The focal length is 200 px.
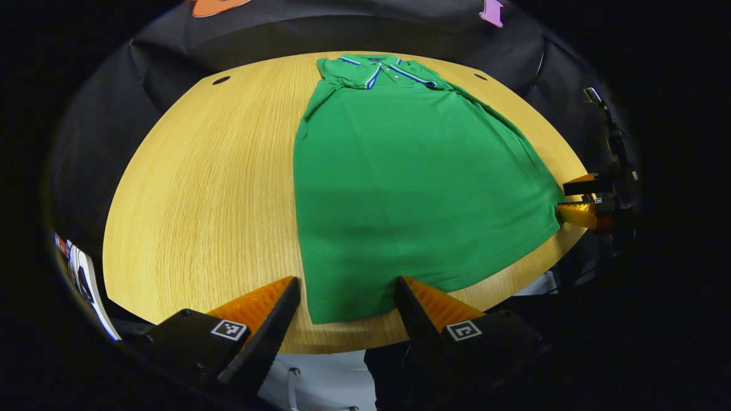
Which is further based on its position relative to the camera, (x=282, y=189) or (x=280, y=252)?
(x=282, y=189)

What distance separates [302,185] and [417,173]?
110 mm

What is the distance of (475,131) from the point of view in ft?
0.788

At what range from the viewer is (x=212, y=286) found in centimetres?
11.5

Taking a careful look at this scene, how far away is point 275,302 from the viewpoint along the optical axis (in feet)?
0.317

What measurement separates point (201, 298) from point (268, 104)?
30.1 centimetres

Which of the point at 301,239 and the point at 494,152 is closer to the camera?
the point at 301,239

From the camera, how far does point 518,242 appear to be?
15.8 centimetres

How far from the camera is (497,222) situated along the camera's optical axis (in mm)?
167

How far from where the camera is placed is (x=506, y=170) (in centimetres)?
20.5

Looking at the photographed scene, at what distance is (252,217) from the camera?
0.151 metres

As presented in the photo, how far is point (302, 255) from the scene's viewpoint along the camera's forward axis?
0.140m

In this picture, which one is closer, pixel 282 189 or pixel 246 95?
pixel 282 189

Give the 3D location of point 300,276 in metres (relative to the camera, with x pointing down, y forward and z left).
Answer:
(0.060, 0.134, 0.048)

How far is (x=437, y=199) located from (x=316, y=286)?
0.132 metres

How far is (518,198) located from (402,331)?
0.202 metres

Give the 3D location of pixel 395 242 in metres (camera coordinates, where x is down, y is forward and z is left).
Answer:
(0.032, 0.151, -0.024)

